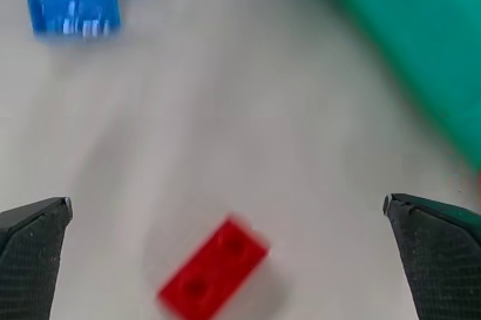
narrower than 4 cm, the small red plastic brick at pixel column 216, row 272? Return JSON. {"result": true}
Longest visible extent of the small red plastic brick at pixel column 216, row 272 (cm)? No need to be exact. Return JSON. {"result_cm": 3}
